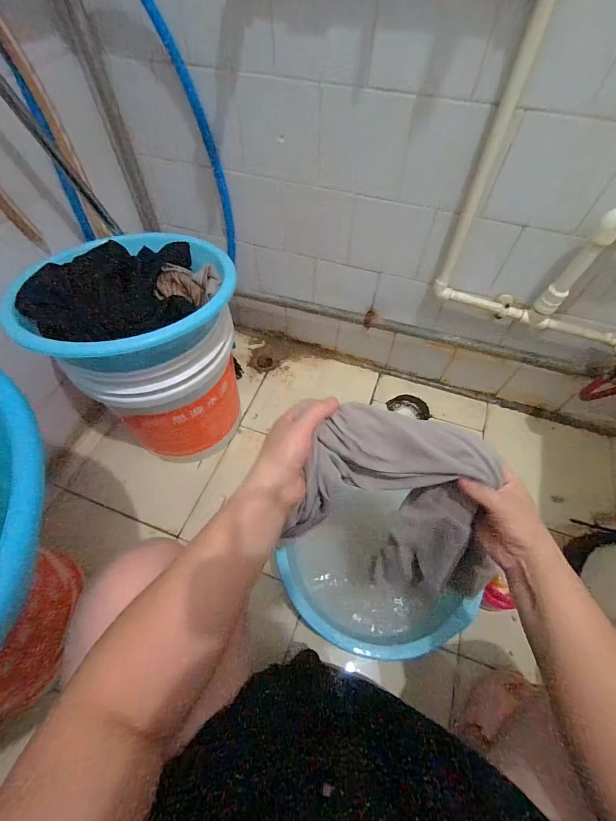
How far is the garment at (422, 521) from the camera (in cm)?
42.0
